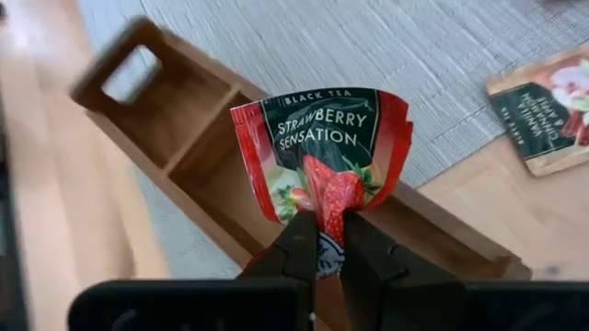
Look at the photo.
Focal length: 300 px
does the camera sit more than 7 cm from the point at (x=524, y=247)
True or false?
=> True.
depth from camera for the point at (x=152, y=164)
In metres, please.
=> 0.173 m.
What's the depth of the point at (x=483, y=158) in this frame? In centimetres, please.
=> 17.6 cm.
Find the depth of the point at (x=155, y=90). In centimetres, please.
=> 23.0 cm.
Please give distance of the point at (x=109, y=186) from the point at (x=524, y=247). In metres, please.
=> 0.285 m.
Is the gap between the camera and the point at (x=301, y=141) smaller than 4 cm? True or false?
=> False.
